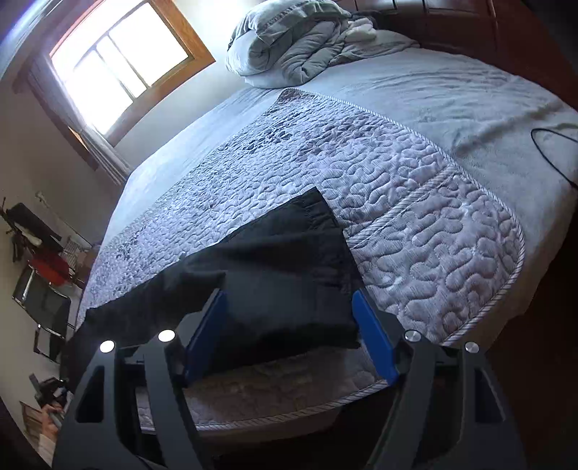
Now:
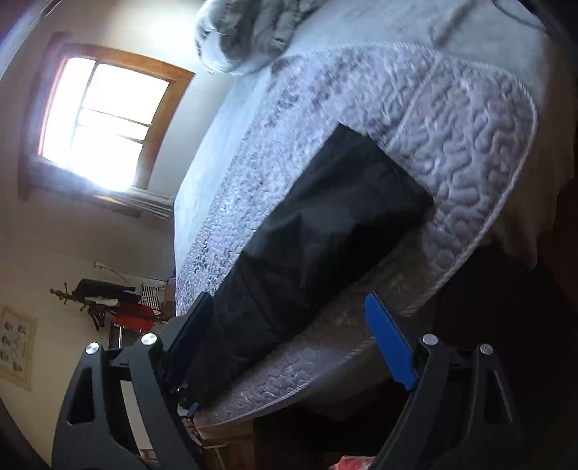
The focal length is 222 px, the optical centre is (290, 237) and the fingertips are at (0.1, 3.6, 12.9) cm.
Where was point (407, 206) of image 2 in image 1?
[339, 324]
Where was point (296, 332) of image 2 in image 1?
[193, 379]
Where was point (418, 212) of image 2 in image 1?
[351, 330]
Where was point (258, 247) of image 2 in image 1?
[173, 282]
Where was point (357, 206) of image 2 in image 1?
[285, 301]
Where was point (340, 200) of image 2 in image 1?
[272, 283]
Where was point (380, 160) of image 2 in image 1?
[333, 265]
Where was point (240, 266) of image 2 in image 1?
[151, 289]
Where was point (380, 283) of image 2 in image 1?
[287, 375]
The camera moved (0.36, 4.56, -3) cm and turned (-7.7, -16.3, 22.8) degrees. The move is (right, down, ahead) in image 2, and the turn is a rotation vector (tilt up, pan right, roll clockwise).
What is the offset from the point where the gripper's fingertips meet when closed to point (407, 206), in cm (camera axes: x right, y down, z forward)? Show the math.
Match in image 1: (339, 324)
Lens distortion: too large to triangulate
Estimated depth ≈ 20.6 cm
Right of the camera ≈ 12.1 cm
Down from the camera ≈ -3.1 cm
From the fingertips = (right, down, depth) − fingertips = (12.1, -3.1, 20.6) − (0.1, 3.6, 12.9) = (12.0, -6.7, 7.7) cm
Between the fingers? no
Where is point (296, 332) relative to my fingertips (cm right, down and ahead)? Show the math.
Match in image 1: (193, 379)
Lens distortion: too large to triangulate
Estimated depth ≈ 31.8 cm
Right of the camera ≈ 0.8 cm
Down from the camera ≈ 14.7 cm
From the fingertips = (right, down, depth) − fingertips = (0.8, 14.7, 31.8) − (0.1, 3.6, 12.9) = (0.7, 11.1, 18.9) cm
Between the fingers? no
